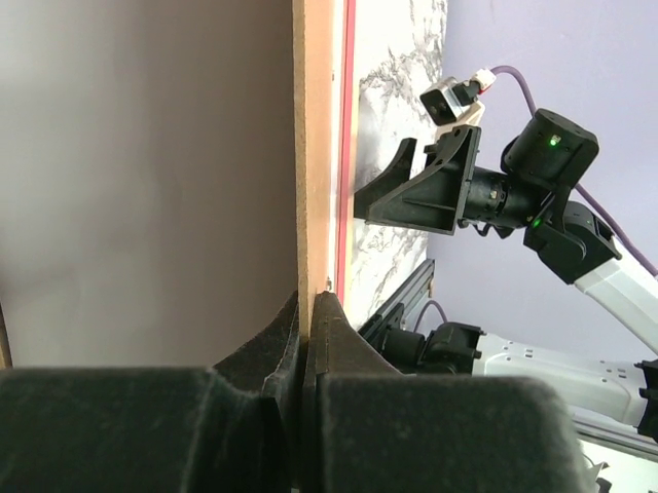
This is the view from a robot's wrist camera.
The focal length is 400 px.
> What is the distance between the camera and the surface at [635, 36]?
62.5 centimeters
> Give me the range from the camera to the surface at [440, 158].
36.5 centimeters
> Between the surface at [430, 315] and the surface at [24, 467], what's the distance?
93.7 centimeters
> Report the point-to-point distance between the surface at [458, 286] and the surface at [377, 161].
46.3 centimeters
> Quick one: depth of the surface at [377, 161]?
51.8 centimeters
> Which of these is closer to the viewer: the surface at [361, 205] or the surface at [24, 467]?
the surface at [24, 467]
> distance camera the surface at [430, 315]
92.3 centimeters
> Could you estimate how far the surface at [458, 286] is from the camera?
88.0 centimeters
